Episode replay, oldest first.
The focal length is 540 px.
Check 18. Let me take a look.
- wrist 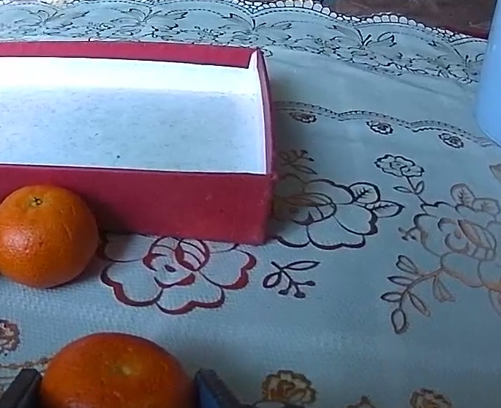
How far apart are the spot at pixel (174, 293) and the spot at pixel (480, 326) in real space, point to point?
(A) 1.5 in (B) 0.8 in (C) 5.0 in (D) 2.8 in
C
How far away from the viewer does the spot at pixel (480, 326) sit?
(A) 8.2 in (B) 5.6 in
A
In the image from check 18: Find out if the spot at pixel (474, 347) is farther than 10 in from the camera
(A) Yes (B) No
B
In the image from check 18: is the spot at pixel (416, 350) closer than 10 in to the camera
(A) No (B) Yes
B
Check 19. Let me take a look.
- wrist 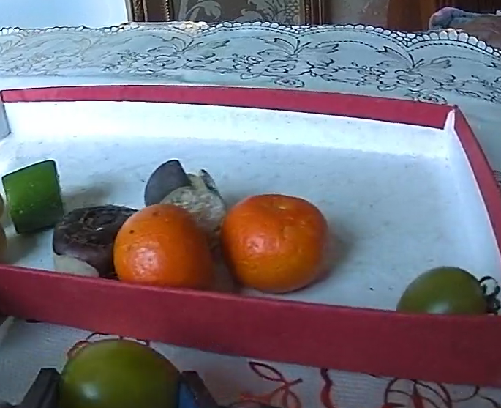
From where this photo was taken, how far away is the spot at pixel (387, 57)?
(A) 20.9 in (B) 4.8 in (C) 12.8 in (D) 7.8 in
A
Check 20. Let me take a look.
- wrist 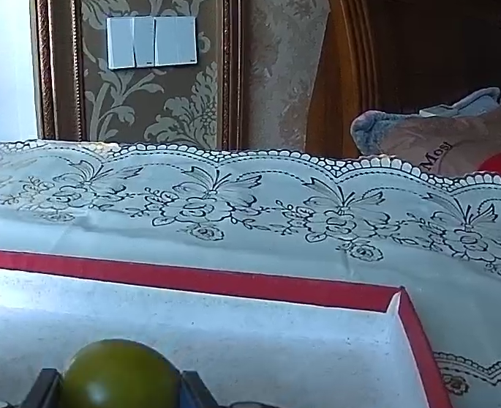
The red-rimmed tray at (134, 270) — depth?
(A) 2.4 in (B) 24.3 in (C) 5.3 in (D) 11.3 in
D
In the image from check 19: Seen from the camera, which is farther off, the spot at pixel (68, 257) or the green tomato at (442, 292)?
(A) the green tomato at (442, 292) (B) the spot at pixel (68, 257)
B
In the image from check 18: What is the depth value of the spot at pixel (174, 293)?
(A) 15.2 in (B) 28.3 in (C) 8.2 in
C
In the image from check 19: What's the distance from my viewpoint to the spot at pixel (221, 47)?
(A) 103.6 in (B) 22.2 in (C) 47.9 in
B
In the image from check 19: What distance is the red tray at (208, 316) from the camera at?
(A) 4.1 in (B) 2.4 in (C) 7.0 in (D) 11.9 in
C
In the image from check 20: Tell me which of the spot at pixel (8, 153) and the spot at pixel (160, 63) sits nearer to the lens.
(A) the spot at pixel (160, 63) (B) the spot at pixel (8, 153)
B
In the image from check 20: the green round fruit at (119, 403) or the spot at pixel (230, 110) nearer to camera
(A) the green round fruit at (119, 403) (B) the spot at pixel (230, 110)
A
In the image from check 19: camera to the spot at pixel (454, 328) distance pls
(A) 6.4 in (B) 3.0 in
A
